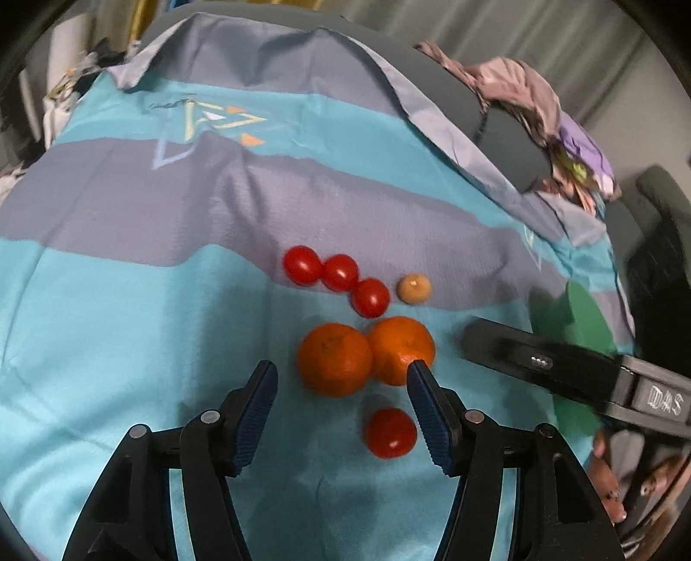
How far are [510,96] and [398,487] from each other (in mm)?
709

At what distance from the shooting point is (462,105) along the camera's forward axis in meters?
0.427

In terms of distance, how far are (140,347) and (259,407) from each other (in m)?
0.097

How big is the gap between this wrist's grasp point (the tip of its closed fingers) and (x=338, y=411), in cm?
4.1

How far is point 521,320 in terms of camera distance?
224 millimetres

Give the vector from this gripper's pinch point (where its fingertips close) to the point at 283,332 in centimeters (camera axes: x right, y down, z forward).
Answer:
(-3.8, -1.1, 3.5)

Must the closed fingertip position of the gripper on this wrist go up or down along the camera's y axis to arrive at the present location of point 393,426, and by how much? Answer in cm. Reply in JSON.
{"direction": "down", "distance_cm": 3.8}

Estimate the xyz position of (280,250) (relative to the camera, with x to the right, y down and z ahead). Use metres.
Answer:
(-0.048, -0.034, 0.195)

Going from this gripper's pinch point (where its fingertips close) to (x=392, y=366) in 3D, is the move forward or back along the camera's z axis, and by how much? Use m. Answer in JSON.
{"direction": "forward", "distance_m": 0.021}

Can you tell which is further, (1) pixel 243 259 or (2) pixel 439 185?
(2) pixel 439 185

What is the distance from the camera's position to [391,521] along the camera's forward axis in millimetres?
116

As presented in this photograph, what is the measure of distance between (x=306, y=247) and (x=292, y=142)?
19.0cm

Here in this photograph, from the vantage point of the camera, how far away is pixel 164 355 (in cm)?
12.8

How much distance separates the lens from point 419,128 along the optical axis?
0.412 meters

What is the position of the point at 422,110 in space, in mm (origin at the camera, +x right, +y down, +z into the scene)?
(148, -354, 403)

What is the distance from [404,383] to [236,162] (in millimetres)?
207

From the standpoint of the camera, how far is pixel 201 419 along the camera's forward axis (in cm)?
7.0

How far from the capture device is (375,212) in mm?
234

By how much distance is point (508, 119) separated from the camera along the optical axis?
1.477 feet

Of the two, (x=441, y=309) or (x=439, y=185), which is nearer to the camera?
(x=441, y=309)

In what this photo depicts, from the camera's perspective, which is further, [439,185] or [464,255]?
[439,185]

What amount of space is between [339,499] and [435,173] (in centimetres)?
44.8

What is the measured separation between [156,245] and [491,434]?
221mm

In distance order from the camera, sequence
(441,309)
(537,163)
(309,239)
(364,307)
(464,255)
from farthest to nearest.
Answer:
(537,163), (464,255), (441,309), (309,239), (364,307)

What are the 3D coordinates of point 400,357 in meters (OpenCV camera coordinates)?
(0.032, 0.036, 0.149)

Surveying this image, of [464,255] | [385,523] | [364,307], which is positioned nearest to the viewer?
[385,523]

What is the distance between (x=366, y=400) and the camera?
0.531 feet
